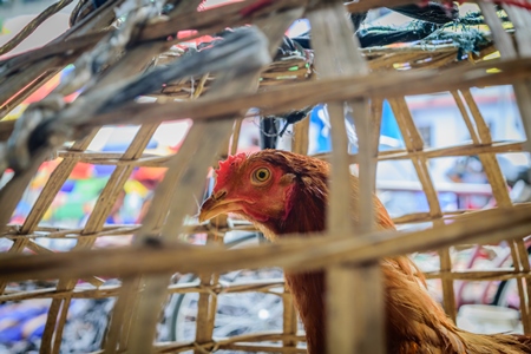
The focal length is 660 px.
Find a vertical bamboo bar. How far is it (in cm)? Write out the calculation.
Position in the image: (430, 192)
Edges: (401, 98), (453, 320)
Apparent size = sqrt((453 - 401)^2 + (320 - 98)^2) = 228 px
Actual size ≈ 17.0 cm
Distance from the camera = focal length * actual size / apparent size = 660 * 17.0 / 228 = 49.2 cm
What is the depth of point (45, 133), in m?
0.218
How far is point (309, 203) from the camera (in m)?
0.334
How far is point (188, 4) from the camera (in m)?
0.259
